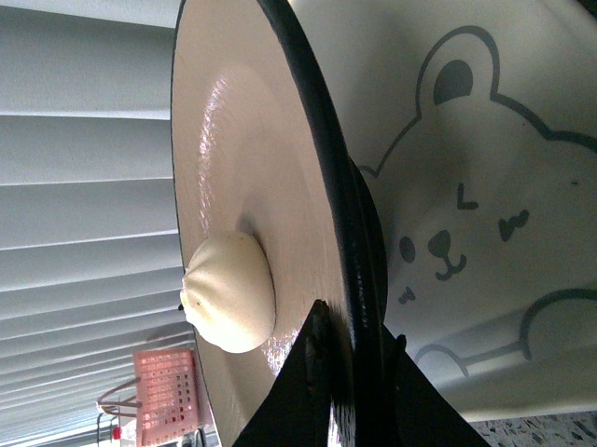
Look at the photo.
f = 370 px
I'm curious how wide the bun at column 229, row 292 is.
Approximately 4.2 centimeters.

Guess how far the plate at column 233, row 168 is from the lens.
Approximately 18.6 centimeters.

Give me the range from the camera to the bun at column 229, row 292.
Approximately 15.6 centimeters.

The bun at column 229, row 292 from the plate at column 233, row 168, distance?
Approximately 6.5 centimeters.

